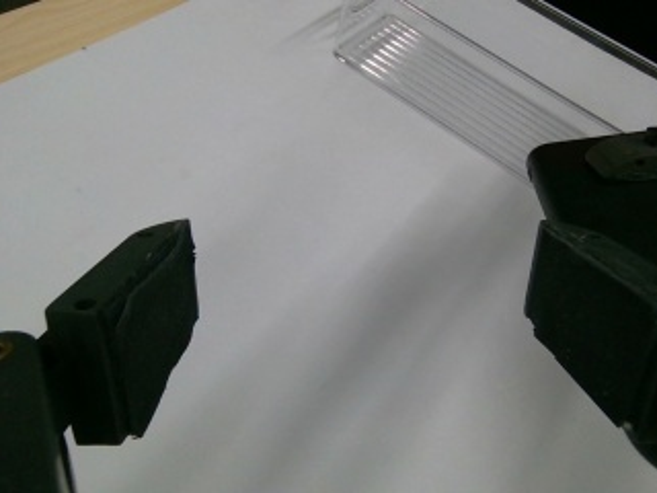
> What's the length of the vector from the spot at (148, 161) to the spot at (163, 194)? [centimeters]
2.9 cm
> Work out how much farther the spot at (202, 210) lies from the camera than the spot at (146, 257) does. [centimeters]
19.9 cm
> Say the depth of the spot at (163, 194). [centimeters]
28.4 cm
